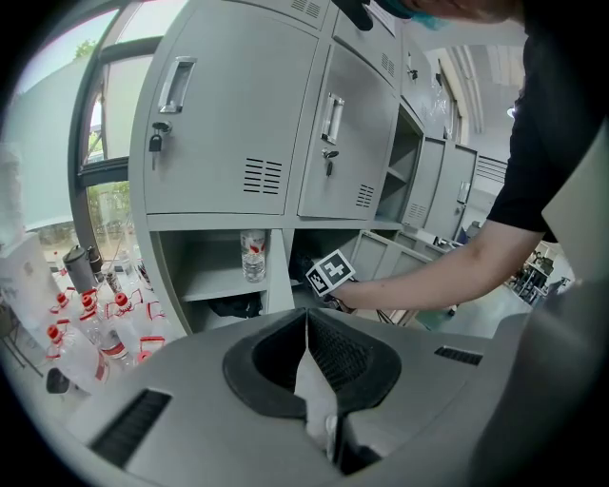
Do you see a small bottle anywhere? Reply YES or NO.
YES
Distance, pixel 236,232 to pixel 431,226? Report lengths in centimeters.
88.8 cm
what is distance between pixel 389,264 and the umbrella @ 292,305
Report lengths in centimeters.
No umbrella visible
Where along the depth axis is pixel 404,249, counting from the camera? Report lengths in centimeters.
35.6 cm
